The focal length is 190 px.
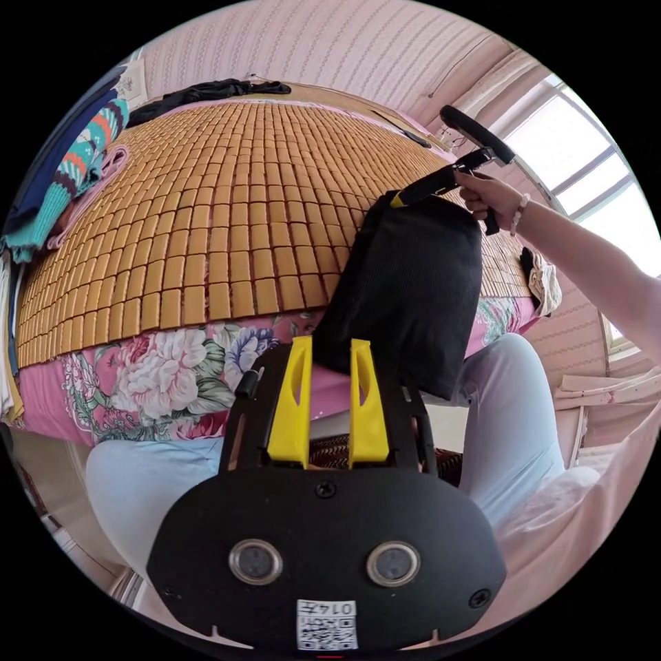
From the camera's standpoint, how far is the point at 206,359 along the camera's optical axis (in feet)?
0.578

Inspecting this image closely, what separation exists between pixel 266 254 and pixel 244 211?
0.088m

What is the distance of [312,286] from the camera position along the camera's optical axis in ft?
0.762

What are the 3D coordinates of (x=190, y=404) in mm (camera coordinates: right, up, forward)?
(-153, -72, 167)

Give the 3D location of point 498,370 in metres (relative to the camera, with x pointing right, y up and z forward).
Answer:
(0.368, -0.075, 0.331)

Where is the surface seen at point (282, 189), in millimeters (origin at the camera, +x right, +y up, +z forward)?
(-84, 248, 263)

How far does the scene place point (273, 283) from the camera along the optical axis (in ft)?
0.714

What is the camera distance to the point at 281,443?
63 mm

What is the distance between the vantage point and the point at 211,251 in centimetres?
20.1

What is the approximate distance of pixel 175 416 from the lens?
16.1 centimetres

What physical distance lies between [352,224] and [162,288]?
0.289 meters

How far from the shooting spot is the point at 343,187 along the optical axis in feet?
1.040

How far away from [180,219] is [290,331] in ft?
0.755

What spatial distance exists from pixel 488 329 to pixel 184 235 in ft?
2.013

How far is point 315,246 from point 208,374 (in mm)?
210

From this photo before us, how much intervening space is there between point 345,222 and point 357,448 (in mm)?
320

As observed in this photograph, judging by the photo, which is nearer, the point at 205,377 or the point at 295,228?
the point at 205,377

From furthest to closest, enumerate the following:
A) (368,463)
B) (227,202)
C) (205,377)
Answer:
(227,202)
(205,377)
(368,463)

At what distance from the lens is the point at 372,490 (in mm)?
45

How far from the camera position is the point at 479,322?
1.175 ft

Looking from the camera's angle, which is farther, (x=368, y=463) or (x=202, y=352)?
(x=202, y=352)

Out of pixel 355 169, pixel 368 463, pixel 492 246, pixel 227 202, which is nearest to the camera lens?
pixel 368 463

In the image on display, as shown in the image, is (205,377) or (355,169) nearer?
(205,377)
